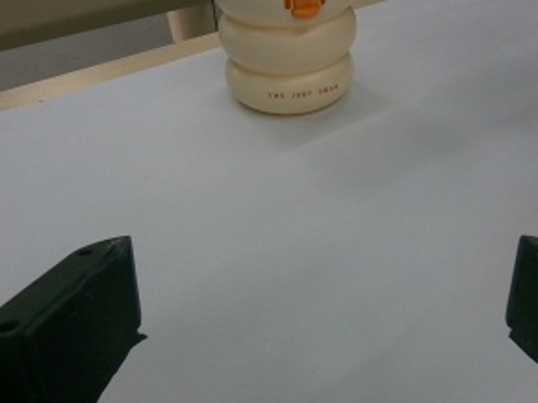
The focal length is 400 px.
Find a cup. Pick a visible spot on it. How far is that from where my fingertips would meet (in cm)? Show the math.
Where the fingertips would meet: at (327, 246), depth ≈ 11.2 cm
Cup: at (288, 56), depth ≈ 27.2 cm
Ahead = object depth - fingertip depth = 27.2 - 11.2 = 16.0 cm
Right of the fingertips ≈ -1.1 cm
Down from the fingertips ≈ -11.9 cm
Distance = √(ahead² + right² + down²) = √(16.0² + (-1.1)² + (-11.9)²) = 20.0 cm
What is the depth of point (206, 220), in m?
0.235
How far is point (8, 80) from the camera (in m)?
1.898
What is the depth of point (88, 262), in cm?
7.9
